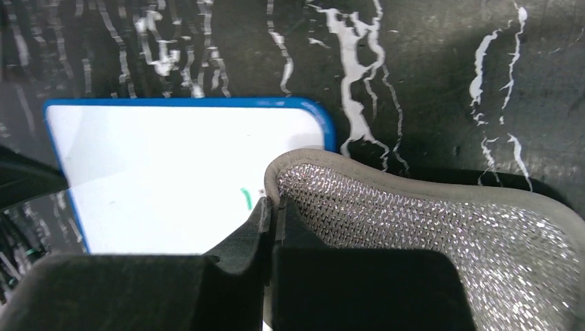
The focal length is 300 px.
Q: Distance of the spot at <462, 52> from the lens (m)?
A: 0.117 meters
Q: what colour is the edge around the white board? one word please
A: blue
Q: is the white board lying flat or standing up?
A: it's lying flat on the dark surface.
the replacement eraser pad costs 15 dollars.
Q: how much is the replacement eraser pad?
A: 15 dollars
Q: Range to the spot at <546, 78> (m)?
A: 0.108 meters
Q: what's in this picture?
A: a white board with a blue edge lies on a dark surface with white marbled streaks, next to a grey textured pad or cloth held by a dark gripper.
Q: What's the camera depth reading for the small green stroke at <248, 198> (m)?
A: 0.196 meters
